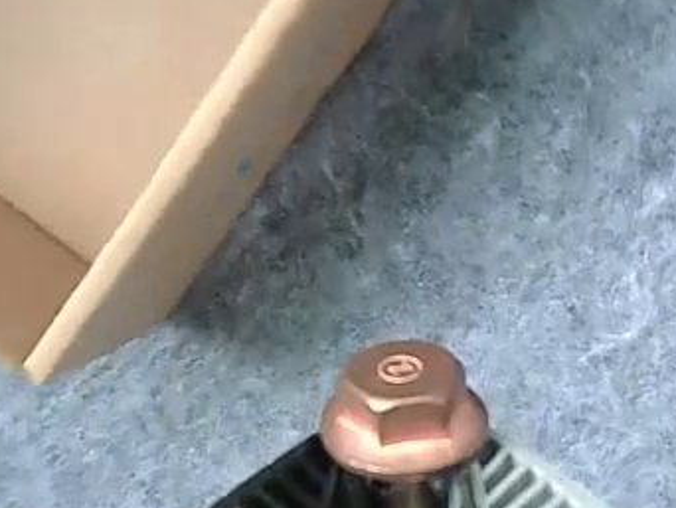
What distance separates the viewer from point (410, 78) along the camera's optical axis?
18.2 centimetres

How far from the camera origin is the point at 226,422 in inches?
8.01

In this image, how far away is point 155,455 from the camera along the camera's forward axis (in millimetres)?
209

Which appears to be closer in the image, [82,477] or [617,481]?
[617,481]

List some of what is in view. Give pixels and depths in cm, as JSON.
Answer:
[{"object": "copper bolt", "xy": [408, 427], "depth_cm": 11.5}, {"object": "cardboard box", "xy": [246, 129], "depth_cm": 15.1}]

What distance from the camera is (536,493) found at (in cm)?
10.7

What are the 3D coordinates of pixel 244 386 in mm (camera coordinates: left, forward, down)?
(21, 201, 30)

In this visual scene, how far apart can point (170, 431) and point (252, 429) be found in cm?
1.9

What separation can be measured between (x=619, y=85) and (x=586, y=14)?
15mm

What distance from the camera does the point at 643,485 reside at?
0.599 ft

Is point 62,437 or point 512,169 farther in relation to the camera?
point 62,437

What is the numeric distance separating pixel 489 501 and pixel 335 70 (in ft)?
0.32

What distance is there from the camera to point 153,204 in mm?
143

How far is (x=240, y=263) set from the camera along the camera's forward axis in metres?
0.20

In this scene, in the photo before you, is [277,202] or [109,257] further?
[277,202]

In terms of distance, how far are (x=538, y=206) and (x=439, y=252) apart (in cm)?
2.3

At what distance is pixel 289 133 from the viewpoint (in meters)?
0.18

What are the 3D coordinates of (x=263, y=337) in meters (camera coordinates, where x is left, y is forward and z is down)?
(0.016, 0.198, 0.018)
